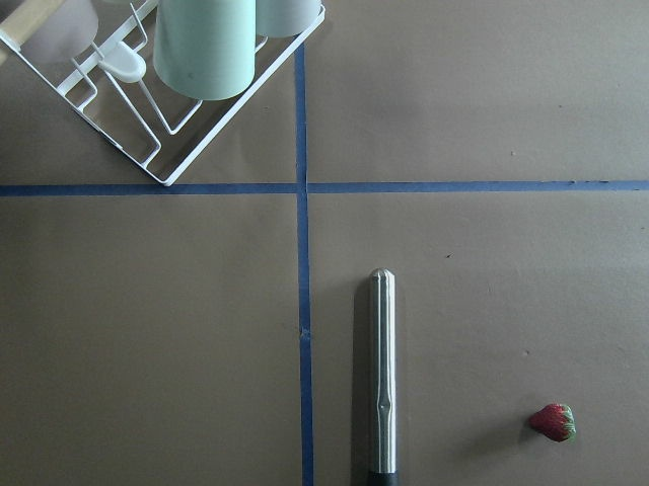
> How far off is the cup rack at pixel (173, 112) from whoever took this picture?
43 centimetres
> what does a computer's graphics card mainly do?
renders images for the display
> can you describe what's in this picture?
a brownish surface is divided by crossing strips of blue tape. a white wire rack holding cups, including a mint green one, sits at the top left. a shiny metal rod with a dark end and a small red strawberry are near the bottom.
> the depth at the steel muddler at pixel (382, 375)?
41 centimetres
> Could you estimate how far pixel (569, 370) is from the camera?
44 centimetres
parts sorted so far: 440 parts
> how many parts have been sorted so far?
440 parts
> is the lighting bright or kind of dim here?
kind of dim
